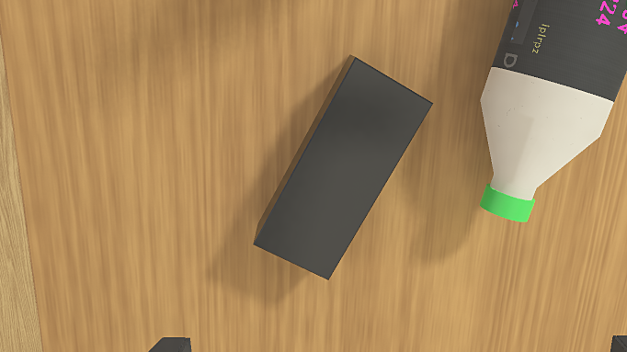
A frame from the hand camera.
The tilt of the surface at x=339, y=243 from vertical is 90°.
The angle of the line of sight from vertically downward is 14°.
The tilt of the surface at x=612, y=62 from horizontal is 20°.
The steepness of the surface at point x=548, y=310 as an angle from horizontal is 0°.
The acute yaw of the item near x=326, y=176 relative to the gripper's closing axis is 60°.
